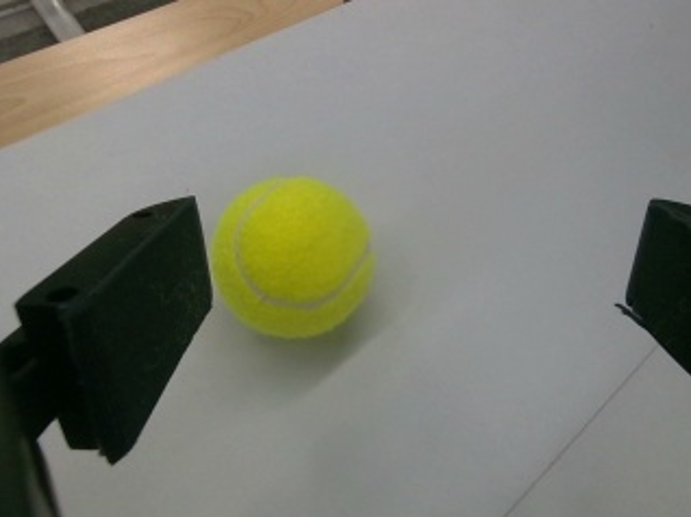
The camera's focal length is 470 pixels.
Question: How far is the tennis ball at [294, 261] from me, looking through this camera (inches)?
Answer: Roughly 6.6 inches.

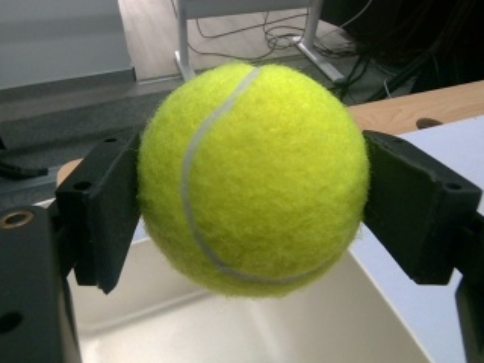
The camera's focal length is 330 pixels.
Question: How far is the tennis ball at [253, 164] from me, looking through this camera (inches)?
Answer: Roughly 3.3 inches.

